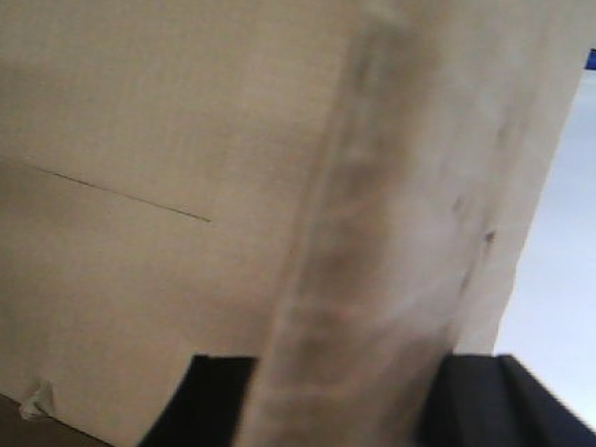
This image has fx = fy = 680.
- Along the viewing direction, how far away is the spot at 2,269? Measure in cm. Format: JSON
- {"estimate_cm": 39.7}
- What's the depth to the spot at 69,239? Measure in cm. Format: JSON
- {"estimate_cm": 37.2}
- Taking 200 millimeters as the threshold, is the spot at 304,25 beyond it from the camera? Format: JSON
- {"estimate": true}
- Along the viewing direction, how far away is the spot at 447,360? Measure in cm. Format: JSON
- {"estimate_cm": 10.1}
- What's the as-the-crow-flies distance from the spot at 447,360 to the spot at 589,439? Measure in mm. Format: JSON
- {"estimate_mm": 25}
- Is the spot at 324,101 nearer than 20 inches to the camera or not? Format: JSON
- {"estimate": true}
